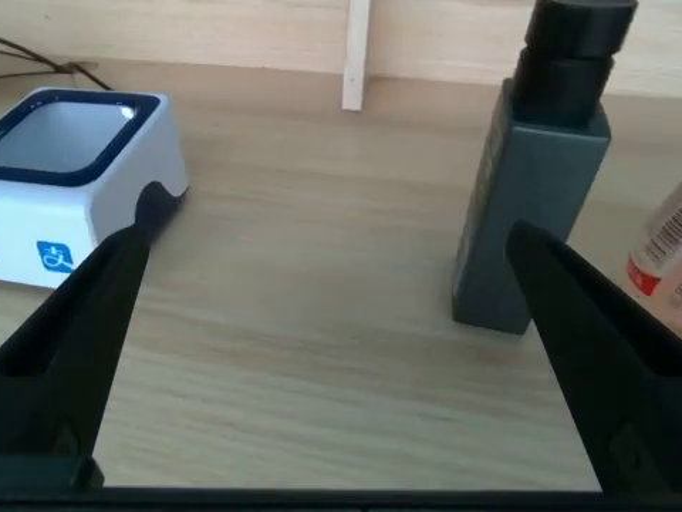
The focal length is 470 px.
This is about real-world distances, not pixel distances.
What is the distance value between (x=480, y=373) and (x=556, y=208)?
80 mm

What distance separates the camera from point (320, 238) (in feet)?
0.941

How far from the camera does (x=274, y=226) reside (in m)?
0.293

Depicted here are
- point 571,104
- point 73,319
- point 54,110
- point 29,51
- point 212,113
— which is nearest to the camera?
point 73,319

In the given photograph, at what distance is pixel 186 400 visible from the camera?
195 mm

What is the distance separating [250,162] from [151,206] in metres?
0.117

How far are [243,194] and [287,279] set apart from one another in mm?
95

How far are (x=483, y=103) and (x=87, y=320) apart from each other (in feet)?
1.464

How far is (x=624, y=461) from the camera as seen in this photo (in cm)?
8.1

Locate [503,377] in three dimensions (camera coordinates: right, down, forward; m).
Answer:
(0.073, 0.055, 0.216)

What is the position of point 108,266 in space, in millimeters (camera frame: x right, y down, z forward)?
(-50, 2, 96)

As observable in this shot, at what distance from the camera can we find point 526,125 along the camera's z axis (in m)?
0.173

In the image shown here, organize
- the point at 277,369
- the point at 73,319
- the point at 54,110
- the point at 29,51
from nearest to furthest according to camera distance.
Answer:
the point at 73,319, the point at 277,369, the point at 54,110, the point at 29,51

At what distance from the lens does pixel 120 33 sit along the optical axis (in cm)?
52.8

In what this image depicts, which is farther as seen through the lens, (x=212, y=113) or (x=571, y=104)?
(x=212, y=113)

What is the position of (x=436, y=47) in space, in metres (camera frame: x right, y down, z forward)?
(0.096, -0.211, 0.478)

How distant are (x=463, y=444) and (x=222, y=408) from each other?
100 millimetres

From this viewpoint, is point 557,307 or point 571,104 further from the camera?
point 571,104

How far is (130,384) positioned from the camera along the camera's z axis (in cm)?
19.9

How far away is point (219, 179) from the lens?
33.6cm

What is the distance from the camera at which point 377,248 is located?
0.282 metres

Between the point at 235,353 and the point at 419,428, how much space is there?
88mm

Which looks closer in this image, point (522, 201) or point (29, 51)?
point (522, 201)
